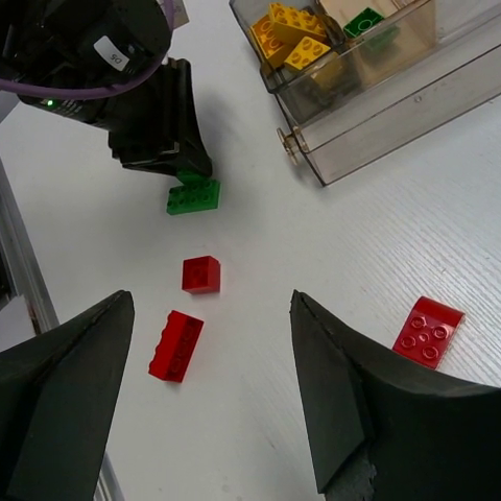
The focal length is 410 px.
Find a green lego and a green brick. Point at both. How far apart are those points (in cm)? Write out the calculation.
Green lego: pixel (359, 21), depth ≈ 41.1 cm
Green brick: pixel (197, 197), depth ≈ 45.4 cm
Offset in the image plane ≈ 24.1 cm
Depth offset = 45.4 − 41.1 = 4.3 cm
Total distance = √(offset in the image plane² + depth offset²) = √(24.1² + 4.3²) = 24.5 cm
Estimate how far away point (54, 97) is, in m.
0.288
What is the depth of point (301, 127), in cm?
42.6
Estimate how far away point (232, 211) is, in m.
0.437
